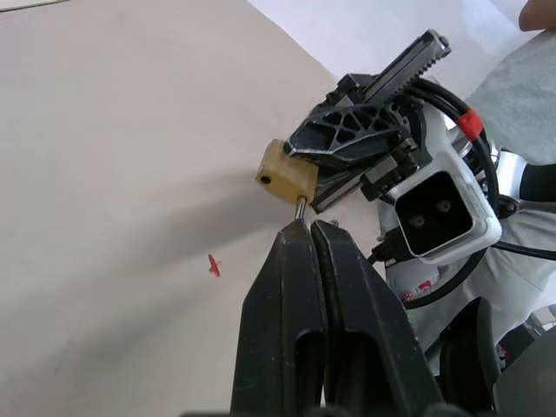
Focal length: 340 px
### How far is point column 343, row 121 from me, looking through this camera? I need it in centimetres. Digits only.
14.3

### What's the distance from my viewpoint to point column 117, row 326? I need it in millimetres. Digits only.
160

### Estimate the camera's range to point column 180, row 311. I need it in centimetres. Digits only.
18.4

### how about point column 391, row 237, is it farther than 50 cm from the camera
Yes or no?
no

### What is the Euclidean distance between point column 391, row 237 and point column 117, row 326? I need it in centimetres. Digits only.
15.6

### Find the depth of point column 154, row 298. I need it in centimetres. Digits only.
17.9

